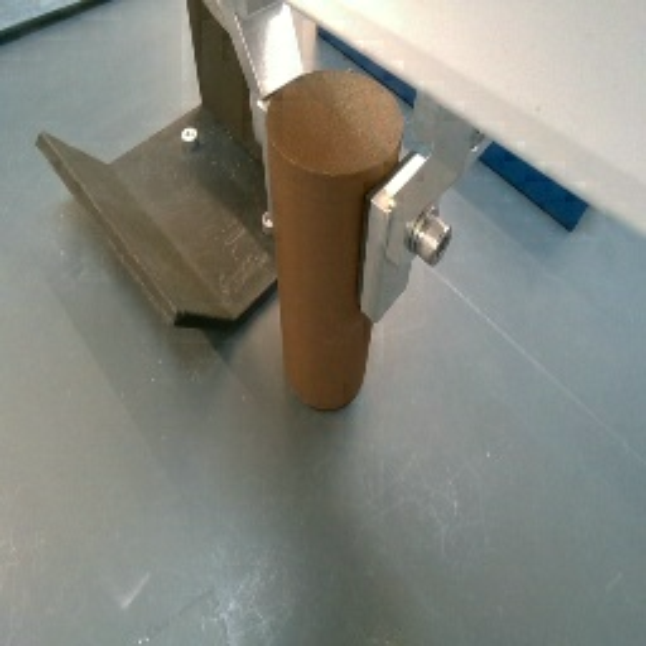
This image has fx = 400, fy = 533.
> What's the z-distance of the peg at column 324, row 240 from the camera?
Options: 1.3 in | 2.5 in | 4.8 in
4.8 in
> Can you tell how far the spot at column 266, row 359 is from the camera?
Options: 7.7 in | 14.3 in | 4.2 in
7.7 in
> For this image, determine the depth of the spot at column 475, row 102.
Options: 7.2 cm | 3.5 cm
7.2 cm
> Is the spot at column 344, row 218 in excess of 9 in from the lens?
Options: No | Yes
No
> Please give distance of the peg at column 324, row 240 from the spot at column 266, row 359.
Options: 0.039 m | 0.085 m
0.085 m
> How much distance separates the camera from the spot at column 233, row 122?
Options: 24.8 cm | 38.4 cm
24.8 cm
